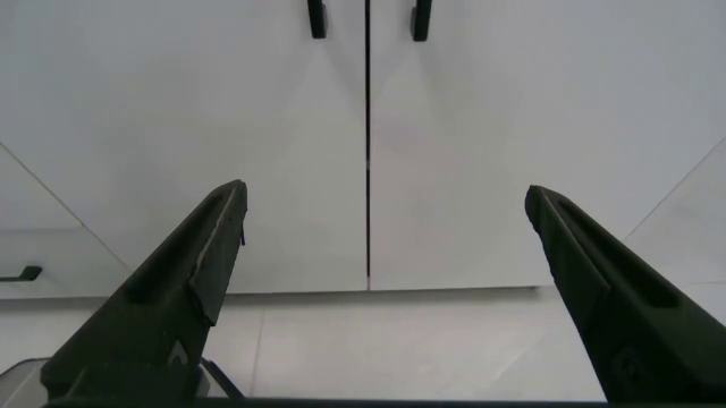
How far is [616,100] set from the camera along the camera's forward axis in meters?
0.339

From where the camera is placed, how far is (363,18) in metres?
0.282

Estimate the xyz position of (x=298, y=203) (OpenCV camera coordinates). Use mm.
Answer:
(-78, -3, 445)

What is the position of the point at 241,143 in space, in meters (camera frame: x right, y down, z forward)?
(-0.128, -0.065, 0.385)

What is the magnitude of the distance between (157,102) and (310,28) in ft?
0.554

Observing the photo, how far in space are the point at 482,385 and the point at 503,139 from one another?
42.3 cm

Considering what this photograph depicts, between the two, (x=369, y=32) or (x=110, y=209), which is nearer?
(x=369, y=32)

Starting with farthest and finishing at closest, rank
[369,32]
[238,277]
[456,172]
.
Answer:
[238,277] > [456,172] > [369,32]

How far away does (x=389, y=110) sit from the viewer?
34.3 cm

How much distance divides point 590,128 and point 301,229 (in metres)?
0.344

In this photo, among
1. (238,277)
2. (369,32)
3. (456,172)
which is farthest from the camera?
(238,277)

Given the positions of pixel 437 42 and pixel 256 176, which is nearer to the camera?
pixel 437 42

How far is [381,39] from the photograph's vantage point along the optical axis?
0.294 m

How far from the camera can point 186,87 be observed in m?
0.337

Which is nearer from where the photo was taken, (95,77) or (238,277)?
(95,77)

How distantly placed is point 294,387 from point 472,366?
11.55 inches

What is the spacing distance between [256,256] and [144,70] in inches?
11.38

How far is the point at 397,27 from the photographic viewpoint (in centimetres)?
28.7

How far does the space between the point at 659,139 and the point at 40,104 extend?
0.610 metres

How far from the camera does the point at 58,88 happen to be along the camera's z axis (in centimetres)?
33.3

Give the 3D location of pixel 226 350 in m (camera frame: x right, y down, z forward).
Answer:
(-0.241, 0.254, 0.644)

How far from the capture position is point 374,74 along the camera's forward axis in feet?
1.038

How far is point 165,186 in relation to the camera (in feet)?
1.414
